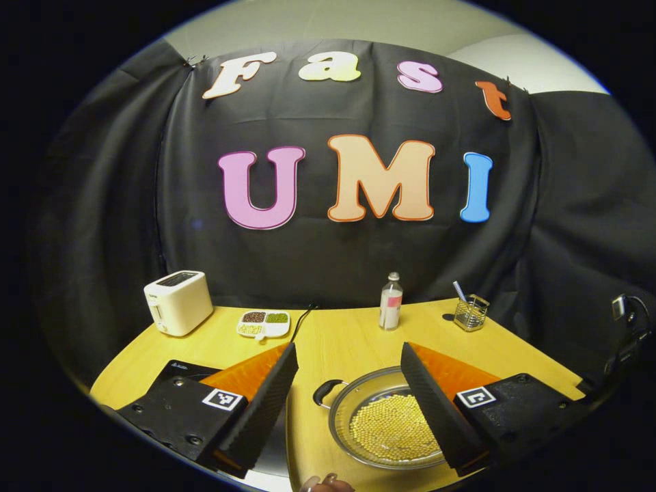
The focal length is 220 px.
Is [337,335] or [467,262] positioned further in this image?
[467,262]

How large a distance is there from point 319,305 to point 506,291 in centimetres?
82.7

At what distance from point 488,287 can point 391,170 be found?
65.6cm

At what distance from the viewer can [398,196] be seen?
0.65 meters

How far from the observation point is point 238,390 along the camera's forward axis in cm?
7.7

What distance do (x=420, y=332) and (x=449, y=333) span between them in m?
0.09

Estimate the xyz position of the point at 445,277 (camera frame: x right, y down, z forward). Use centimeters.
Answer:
(43.0, 13.1, 71.1)

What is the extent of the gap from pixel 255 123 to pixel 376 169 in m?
0.46

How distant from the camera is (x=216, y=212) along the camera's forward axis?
2.262 ft

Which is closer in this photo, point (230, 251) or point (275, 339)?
point (275, 339)

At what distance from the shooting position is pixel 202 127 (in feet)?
2.07

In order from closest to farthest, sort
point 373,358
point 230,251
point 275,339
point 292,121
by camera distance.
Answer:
1. point 373,358
2. point 275,339
3. point 292,121
4. point 230,251

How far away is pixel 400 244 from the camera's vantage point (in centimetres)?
68.5

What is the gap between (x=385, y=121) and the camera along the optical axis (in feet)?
1.99

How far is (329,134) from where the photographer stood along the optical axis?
2.040 ft

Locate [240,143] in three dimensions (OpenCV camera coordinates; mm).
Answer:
(-309, -402, 640)

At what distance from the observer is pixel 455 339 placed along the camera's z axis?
0.47 metres
